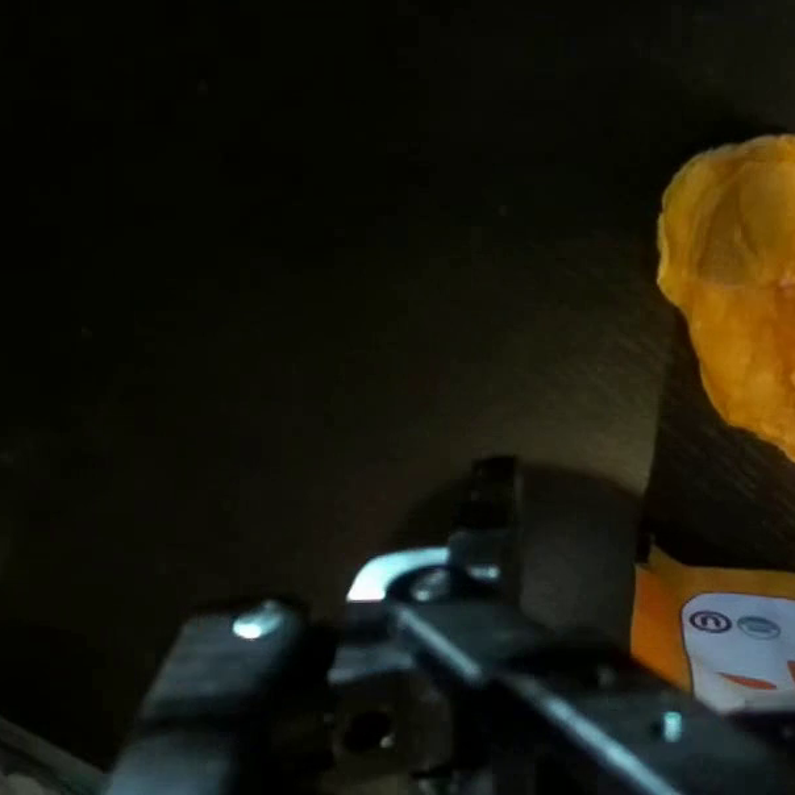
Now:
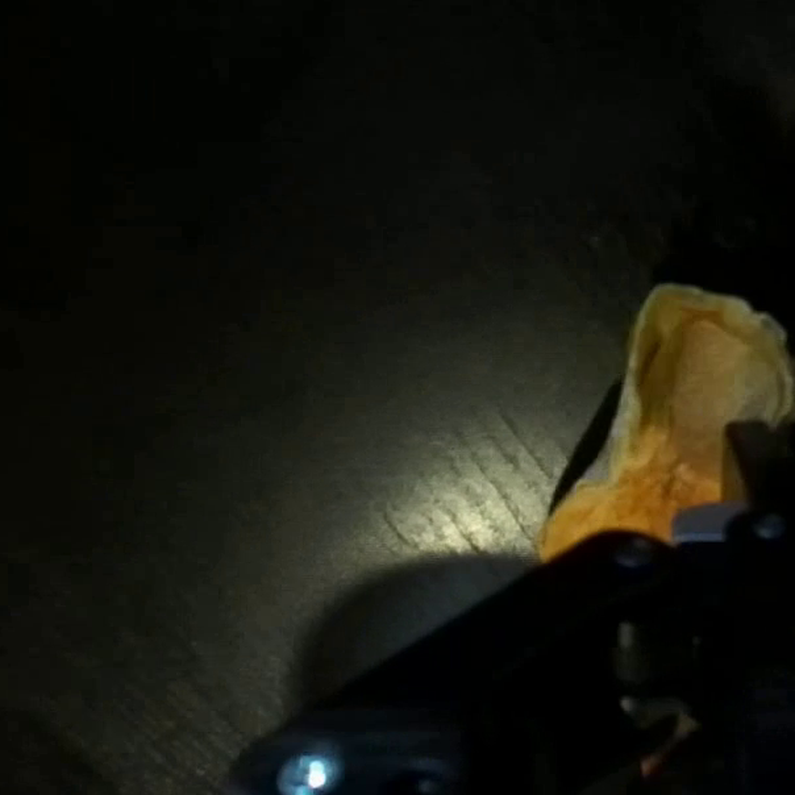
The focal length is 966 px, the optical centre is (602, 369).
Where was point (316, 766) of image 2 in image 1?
on the gripper
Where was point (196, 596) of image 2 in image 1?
[301, 556]
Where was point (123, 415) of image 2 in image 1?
[219, 426]
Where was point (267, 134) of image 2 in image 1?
[270, 195]
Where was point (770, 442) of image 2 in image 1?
on the gripper
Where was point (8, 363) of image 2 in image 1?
[134, 408]
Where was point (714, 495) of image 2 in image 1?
moved
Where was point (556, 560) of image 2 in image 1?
on the gripper
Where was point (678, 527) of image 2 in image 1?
on the gripper
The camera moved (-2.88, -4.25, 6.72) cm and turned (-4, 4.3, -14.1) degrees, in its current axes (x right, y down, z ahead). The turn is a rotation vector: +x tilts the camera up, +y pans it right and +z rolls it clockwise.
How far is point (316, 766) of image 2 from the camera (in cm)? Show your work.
Same point in image 1: it moves with the camera, so can't triangulate
Depth ≈ 8.6 cm
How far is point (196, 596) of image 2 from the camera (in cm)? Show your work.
Same point in image 1: (301, 556)
Lens distortion: small
With the camera's turn undone = (301, 556) rotated by (4, -4.3, 14.1) degrees = (194, 403)
Parallax in y = 403 − 596 = -193 px
Pixels from centre = 403 − 369 = 34 px
Depth = (focal length × move down − pixels from centre × move ahead) / parallax = (966 × (-4.25) − 34 × 6.72) / (-193) = (-4105.5 − 228.48) / (-193) = -4333.98 / (-193) = 22.5 cm
